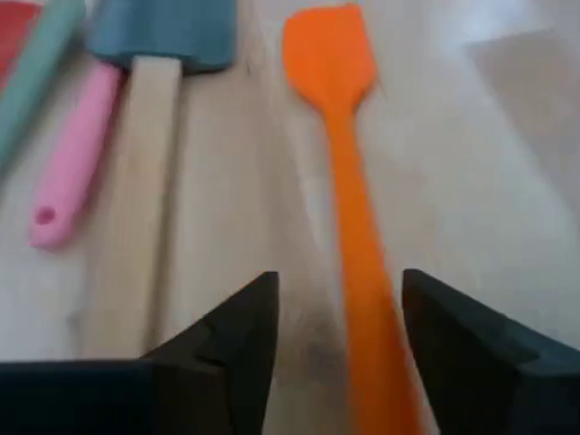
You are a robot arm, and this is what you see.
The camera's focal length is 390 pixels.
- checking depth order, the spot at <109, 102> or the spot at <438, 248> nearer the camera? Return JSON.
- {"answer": "spot at <438, 248>"}
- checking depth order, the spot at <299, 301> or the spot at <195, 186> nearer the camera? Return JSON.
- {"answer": "spot at <299, 301>"}
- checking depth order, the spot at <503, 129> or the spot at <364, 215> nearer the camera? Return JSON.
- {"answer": "spot at <364, 215>"}
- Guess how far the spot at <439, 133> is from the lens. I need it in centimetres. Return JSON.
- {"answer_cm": 15.1}
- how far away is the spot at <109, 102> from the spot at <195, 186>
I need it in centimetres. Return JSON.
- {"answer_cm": 6.1}
